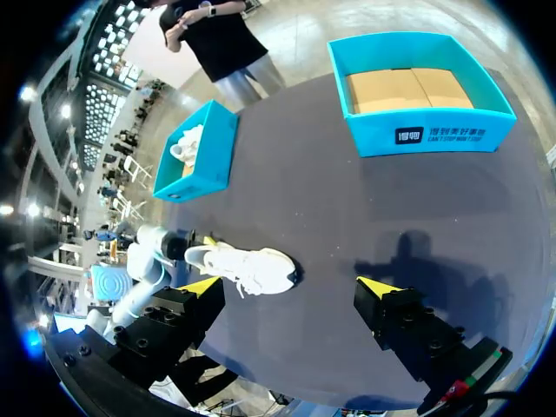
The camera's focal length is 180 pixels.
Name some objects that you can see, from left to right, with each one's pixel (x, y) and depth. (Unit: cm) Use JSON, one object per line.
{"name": "turquoise box", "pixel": [210, 174], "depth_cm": 50.2}
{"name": "white sneaker", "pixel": [268, 271], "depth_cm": 36.6}
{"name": "brown cardboard box", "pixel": [371, 91], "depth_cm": 37.1}

